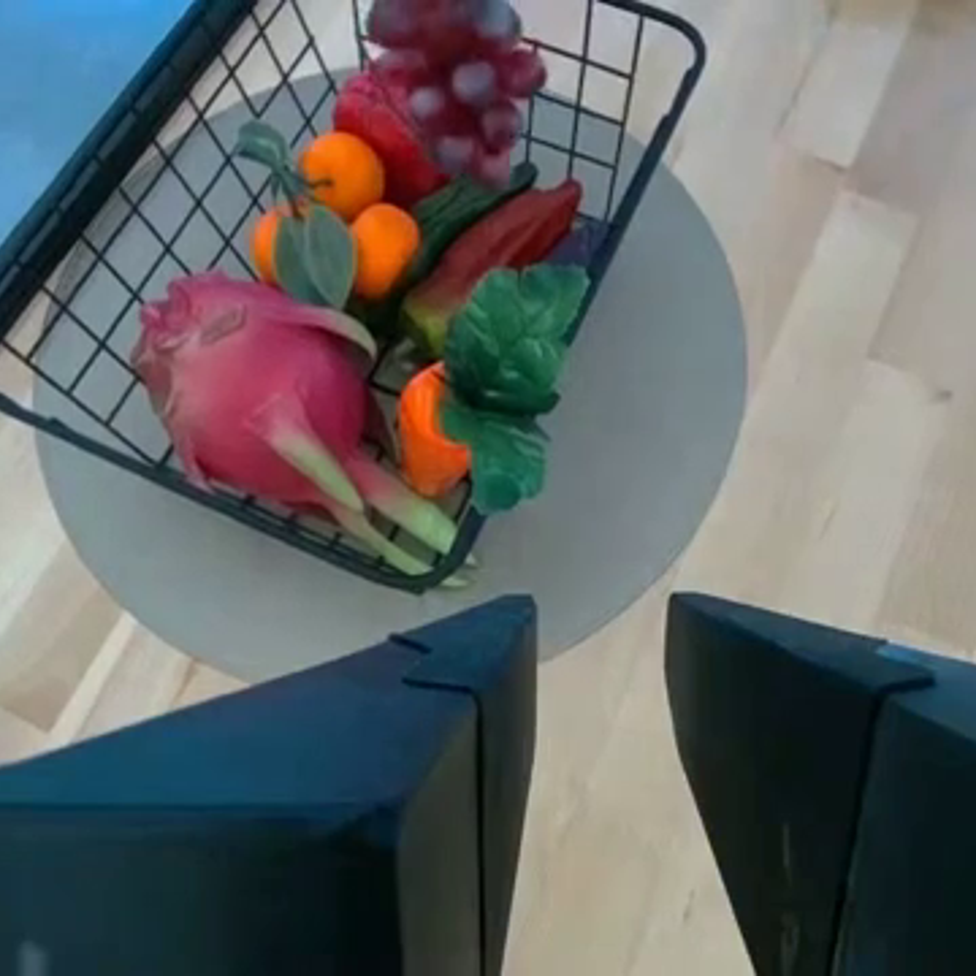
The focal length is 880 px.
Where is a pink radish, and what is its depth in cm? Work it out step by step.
Position in the image: (253, 380)
Endpoints: (266, 500), (343, 315)
Size in the image = √((343 − 266)² + (500 − 315)²) = 200 px
Physical size ≈ 8.8 cm
Depth = focal length × physical size ÷ size in the image = 880 × 8.8 ÷ 200 = 38.7 cm
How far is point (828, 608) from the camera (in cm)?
42.3
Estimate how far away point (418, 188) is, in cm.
46.0
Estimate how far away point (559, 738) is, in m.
0.40
